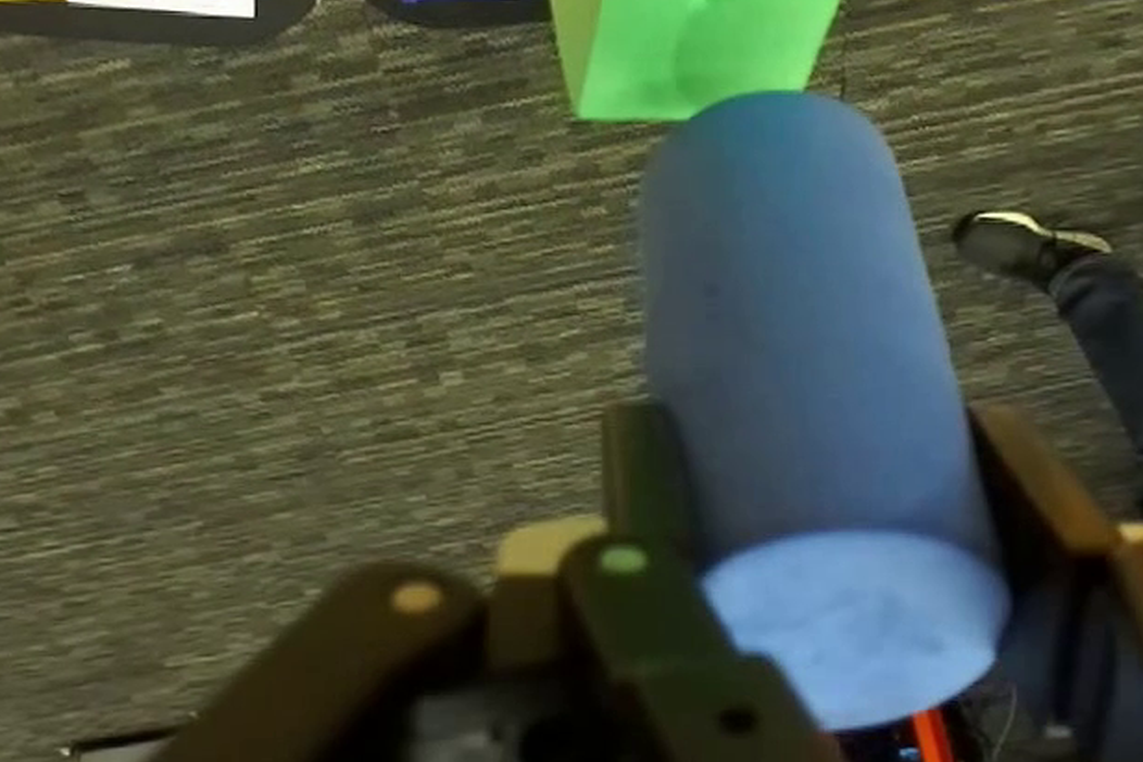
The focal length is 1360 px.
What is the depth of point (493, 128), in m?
2.079
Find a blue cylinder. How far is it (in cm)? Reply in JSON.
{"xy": [817, 377], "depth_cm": 15.7}
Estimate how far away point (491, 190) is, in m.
2.191
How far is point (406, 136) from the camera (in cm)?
206.9
